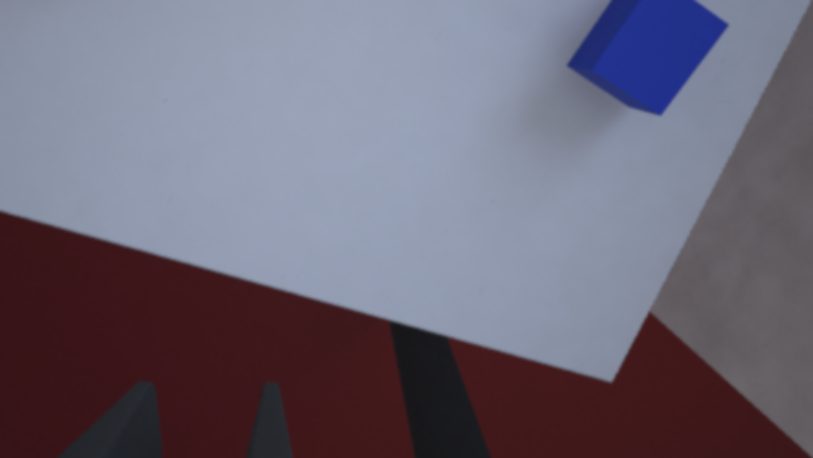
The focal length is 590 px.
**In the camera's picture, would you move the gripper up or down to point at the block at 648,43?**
up

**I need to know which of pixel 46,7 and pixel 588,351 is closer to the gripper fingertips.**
pixel 46,7

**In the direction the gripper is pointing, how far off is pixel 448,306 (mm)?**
223

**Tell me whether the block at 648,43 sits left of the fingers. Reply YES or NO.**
NO

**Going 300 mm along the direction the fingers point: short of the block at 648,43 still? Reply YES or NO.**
NO

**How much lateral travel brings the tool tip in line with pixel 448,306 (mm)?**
85 to the right

